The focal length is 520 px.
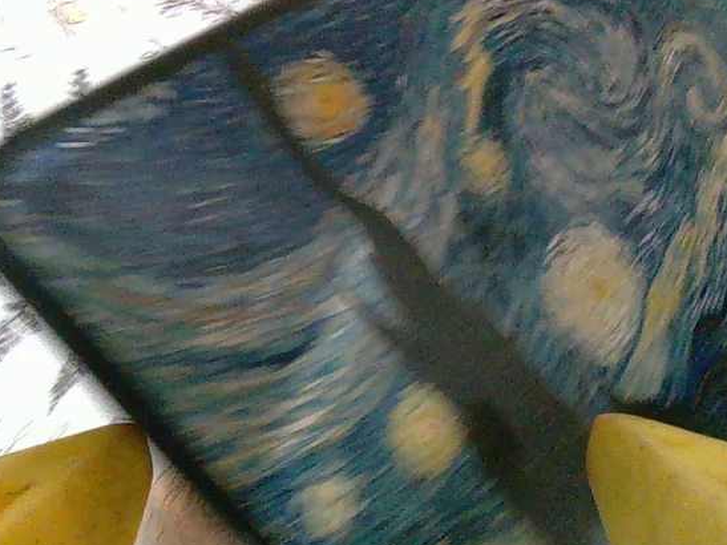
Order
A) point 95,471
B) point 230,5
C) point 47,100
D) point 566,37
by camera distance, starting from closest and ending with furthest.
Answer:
point 95,471 → point 566,37 → point 47,100 → point 230,5

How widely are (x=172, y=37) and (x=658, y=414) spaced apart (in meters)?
0.18

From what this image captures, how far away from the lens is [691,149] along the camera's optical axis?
14.3 cm

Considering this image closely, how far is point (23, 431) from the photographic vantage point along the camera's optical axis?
13.8cm

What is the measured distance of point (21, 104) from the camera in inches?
5.87

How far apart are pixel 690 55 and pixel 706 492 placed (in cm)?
13.2

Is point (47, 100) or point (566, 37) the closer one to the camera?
point (566, 37)

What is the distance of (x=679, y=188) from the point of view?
0.461ft

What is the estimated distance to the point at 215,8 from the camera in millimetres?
180

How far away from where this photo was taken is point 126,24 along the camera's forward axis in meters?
0.17

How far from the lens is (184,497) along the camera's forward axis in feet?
0.50

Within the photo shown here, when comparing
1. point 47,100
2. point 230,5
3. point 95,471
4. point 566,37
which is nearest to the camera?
point 95,471

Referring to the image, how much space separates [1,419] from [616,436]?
0.482 feet

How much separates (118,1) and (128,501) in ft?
0.51

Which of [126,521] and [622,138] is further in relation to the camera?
[622,138]

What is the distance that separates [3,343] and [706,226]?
0.20 m

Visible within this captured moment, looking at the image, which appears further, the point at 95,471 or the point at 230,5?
the point at 230,5

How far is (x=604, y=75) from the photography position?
132 mm

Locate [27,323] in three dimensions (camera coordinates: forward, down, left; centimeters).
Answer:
(14.2, 1.4, 9.3)

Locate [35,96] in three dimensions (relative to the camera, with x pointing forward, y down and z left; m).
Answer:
(0.151, -0.053, 0.098)

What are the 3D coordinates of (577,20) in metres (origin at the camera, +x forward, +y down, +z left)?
(0.130, -0.065, -0.055)

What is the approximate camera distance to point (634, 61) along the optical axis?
0.451 ft

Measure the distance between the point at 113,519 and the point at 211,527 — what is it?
0.259ft
